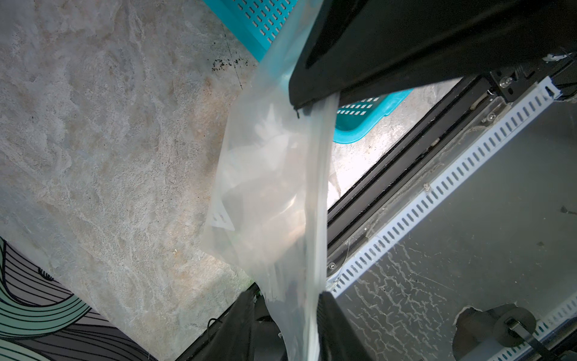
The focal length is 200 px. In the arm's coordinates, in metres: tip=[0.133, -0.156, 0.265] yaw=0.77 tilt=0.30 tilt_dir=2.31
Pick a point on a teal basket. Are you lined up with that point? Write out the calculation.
Teal basket: at (255, 19)
Spot straight below the gripper: (283, 187)
Error right in the picture ≈ -0.041 m
Error up in the picture ≈ 0.243 m
Picture right, in the arm's axes = (cos(yaw), sin(yaw)) = (cos(0.77), sin(0.77)) = (0.718, 0.696)
Picture up, in the arm's axes = (-sin(yaw), cos(yaw)) = (-0.696, 0.718)
Move = error right * picture right + error up * picture up = -0.041 * (0.718, 0.696) + 0.243 * (-0.696, 0.718) = (-0.199, 0.146) m
New position = tip + move = (0.133, -0.156) + (-0.199, 0.146) = (-0.066, -0.010) m
Length of the move = sqrt((-0.199)^2 + 0.146^2) = 0.247 m
Lined up (within 0.02 m)? 0.247 >= 0.02, so no
